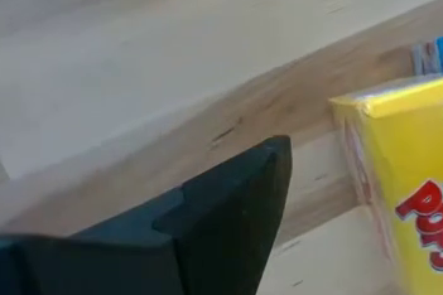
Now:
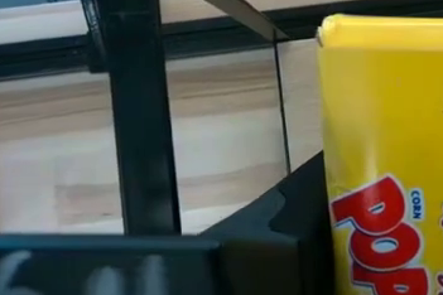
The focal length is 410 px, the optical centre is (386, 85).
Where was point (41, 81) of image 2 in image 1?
out of view
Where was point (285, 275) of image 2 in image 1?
on the gripper
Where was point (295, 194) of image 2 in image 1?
on the gripper
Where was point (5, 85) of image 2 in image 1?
out of view
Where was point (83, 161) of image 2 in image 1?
out of view
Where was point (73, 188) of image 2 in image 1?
out of view
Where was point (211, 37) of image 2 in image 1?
out of view
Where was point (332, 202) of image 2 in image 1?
on the gripper
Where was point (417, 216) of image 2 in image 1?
moved
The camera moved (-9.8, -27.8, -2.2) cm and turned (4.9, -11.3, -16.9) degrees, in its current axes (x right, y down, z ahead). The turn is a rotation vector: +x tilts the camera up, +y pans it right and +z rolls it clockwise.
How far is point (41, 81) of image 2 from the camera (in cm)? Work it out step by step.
Same point in image 1: out of view, so can't triangulate
Estimated depth ≈ 25.3 cm
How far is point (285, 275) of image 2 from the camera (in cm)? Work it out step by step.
Same point in image 1: it moves with the camera, so can't triangulate
Estimated depth ≈ 5.0 cm
